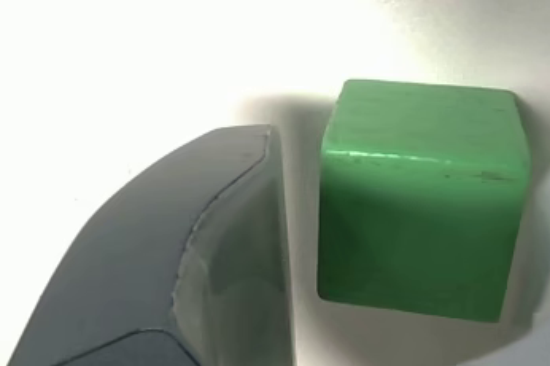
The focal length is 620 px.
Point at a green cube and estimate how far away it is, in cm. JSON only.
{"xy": [425, 163], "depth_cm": 11.7}
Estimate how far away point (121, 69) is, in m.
0.169
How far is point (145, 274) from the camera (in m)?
0.084
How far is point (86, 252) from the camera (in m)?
0.089
